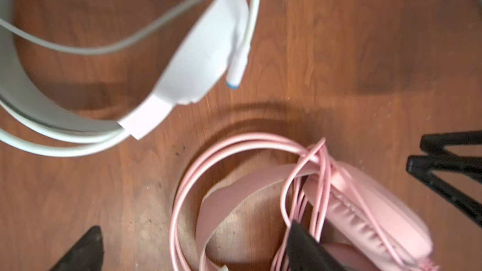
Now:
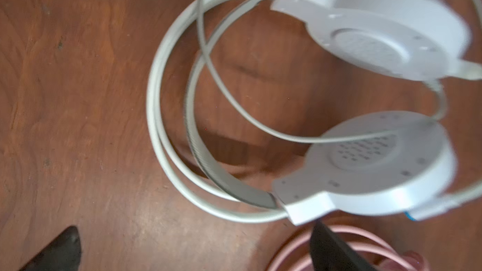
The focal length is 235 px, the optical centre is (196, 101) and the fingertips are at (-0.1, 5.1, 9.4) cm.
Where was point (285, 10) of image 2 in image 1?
out of view
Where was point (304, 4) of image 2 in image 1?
out of view
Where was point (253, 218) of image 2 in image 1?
[97, 146]
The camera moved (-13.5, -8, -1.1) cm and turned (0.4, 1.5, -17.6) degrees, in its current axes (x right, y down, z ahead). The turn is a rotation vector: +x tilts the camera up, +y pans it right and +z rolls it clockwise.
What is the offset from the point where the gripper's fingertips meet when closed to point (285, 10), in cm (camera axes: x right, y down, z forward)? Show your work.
Same point in image 1: out of view, so can't triangulate
Depth ≈ 18.3 cm
Right of the camera ≈ 7.0 cm
Down from the camera ≈ -6.7 cm
Offset = (right, down, depth) - fingertips = (7.0, -6.7, 18.3) - (-0.1, 5.1, 9.4) = (7.1, -11.8, 8.9) cm
Is that point where the fingertips would close? no
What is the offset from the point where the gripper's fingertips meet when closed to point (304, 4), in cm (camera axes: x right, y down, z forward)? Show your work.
Same point in image 1: out of view, so can't triangulate
Depth ≈ 16.7 cm
Right of the camera ≈ 7.7 cm
Down from the camera ≈ -6.5 cm
Offset = (right, down, depth) - fingertips = (7.7, -6.5, 16.7) - (-0.1, 5.1, 9.4) = (7.8, -11.6, 7.3) cm
Is that point where the fingertips would close? no
